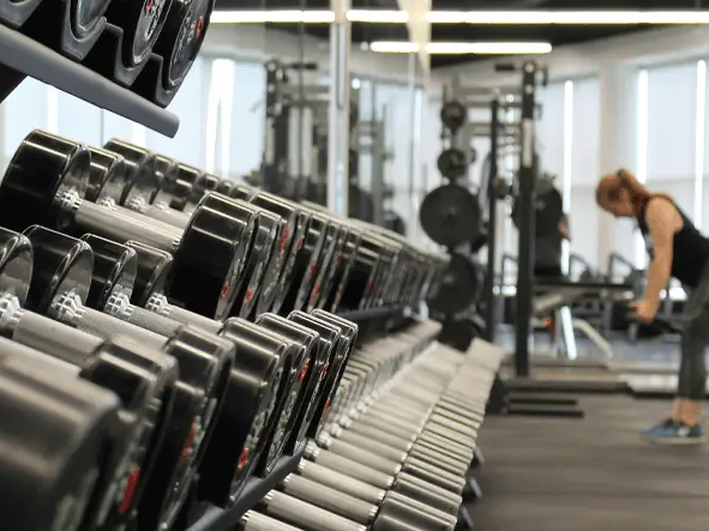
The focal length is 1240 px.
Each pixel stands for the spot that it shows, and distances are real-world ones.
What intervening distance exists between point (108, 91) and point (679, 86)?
50.0 ft

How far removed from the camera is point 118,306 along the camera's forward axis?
114 cm

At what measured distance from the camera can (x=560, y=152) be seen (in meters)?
16.9

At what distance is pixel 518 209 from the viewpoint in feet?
28.5

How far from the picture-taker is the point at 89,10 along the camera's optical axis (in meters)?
1.00

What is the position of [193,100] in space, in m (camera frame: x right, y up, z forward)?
(-0.43, 0.44, 3.32)

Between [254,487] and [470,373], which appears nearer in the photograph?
[254,487]

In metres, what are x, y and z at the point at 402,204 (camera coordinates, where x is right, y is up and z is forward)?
(0.39, 0.50, 10.10)

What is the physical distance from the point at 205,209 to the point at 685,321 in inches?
230

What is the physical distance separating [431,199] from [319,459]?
6.61m

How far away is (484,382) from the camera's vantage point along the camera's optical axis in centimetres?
469

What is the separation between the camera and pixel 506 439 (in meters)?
6.86

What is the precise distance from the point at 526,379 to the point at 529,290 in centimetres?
70

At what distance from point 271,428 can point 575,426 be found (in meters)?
6.52

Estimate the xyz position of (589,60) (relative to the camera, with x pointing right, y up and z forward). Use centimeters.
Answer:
(312, 272, 1659)

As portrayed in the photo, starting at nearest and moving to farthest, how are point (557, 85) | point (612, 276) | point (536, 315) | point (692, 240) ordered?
point (692, 240)
point (536, 315)
point (612, 276)
point (557, 85)

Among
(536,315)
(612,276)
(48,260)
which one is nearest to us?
(48,260)

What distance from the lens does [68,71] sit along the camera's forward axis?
3.16 feet

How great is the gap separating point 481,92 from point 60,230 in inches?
349

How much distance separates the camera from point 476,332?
9.03 meters

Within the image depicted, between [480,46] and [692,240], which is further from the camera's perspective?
[480,46]

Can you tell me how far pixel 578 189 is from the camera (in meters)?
16.7

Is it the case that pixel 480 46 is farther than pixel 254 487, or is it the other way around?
pixel 480 46
